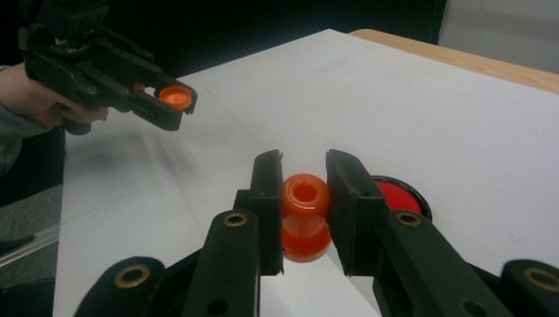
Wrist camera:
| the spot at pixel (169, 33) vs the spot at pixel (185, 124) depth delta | 14.7 cm |
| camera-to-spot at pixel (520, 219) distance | 20.0 cm |
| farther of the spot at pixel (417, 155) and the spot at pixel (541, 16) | the spot at pixel (541, 16) |
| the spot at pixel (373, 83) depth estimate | 38.1 cm |
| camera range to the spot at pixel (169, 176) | 28.8 cm |
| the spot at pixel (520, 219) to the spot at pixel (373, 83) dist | 23.4 cm |
